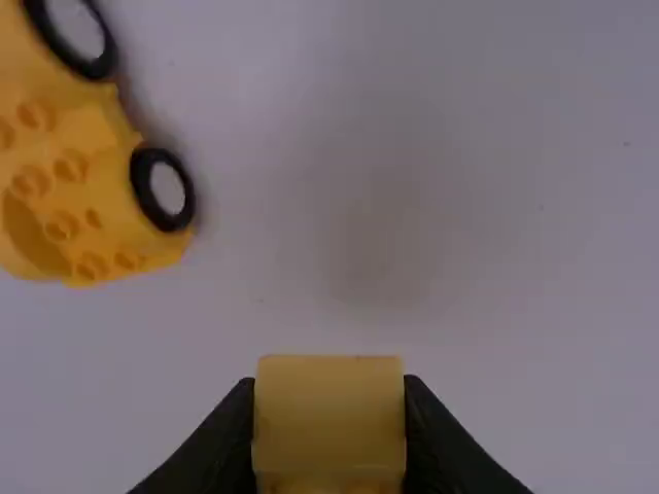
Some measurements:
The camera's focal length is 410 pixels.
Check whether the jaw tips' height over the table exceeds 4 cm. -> Yes
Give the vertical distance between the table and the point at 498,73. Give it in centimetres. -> 0.0
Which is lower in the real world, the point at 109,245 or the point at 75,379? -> point at 75,379
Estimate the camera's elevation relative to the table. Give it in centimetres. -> 13.1
